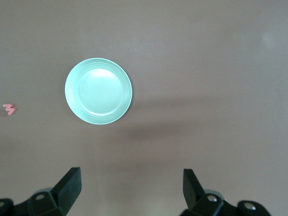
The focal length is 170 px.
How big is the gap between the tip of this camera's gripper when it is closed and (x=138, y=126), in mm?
401

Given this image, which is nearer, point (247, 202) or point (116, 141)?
point (247, 202)

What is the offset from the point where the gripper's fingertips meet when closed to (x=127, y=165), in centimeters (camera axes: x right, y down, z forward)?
(-4.7, 13.3, 42.6)

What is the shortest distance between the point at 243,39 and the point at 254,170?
0.441 metres

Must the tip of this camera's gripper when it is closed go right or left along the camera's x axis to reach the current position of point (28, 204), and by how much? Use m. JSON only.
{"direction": "left", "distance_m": 0.057}

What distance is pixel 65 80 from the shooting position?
533mm

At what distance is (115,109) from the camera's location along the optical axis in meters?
0.544

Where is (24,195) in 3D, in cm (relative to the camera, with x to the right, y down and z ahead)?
(-42.3, 30.6, 60.7)

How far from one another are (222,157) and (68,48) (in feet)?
1.984

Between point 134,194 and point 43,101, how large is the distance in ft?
1.431

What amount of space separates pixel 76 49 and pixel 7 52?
0.206 metres

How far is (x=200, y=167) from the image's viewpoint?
1.953 feet

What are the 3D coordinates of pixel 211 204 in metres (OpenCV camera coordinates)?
(0.038, 0.055, 0.098)

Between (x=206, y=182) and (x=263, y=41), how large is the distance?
0.493 metres

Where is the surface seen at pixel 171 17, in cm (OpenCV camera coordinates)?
(7.7, -26.5, 50.2)

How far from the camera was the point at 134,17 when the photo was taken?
50.1 cm

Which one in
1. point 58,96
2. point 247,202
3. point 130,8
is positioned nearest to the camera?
point 247,202

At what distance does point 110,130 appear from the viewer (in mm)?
566

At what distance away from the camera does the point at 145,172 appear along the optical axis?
0.596m

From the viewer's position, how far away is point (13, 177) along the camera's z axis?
59.3 centimetres

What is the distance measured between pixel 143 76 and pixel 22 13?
39.0 centimetres

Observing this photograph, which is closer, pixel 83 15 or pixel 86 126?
pixel 83 15

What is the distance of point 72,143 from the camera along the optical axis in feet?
1.878

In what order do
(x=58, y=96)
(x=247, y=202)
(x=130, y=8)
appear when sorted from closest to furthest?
(x=247, y=202), (x=130, y=8), (x=58, y=96)

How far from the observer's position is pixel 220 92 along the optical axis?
54.7cm

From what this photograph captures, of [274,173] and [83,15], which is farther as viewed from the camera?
[274,173]

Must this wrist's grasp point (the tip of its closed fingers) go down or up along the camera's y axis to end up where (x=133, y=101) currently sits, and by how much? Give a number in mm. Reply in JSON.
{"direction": "up", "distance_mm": 82}
